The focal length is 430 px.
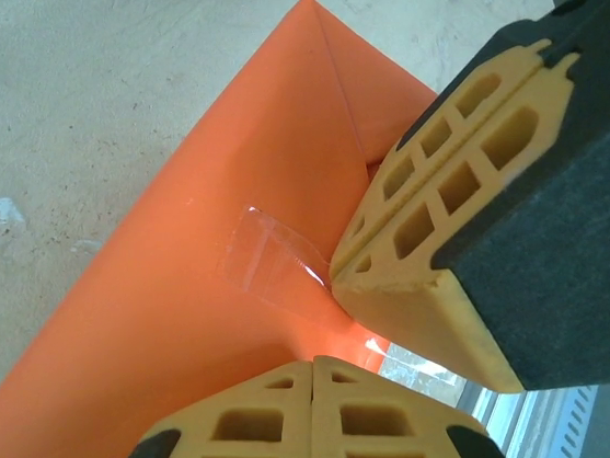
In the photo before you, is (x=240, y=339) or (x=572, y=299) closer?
(x=572, y=299)

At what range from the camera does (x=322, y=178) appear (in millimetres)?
106

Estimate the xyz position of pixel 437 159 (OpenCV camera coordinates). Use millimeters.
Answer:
(26, -14, 84)

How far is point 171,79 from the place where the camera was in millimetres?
250

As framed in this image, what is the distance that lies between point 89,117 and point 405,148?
7.47 inches

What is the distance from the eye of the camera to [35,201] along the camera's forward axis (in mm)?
207

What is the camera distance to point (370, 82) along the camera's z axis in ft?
0.384

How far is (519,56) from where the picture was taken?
7.9 centimetres

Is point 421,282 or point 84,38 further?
point 84,38

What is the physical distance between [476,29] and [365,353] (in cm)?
40.0

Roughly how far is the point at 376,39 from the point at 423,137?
0.897ft

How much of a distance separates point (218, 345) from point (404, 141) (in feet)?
0.209

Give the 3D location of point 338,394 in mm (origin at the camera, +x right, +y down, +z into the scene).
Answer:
(6, 29, 74)

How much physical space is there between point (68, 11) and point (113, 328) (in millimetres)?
222

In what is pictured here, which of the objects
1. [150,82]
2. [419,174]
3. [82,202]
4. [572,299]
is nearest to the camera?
[572,299]

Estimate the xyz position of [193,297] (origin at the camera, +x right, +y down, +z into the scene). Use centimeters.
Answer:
(-2.3, 1.4, 8.7)

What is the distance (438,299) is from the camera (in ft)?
0.226

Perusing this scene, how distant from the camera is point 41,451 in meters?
0.073

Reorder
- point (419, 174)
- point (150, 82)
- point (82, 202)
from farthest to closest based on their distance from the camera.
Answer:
1. point (150, 82)
2. point (82, 202)
3. point (419, 174)

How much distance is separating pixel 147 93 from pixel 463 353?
8.89 inches

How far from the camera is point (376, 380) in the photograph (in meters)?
0.079

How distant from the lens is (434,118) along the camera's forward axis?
9.5 centimetres

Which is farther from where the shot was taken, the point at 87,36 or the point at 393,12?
the point at 393,12
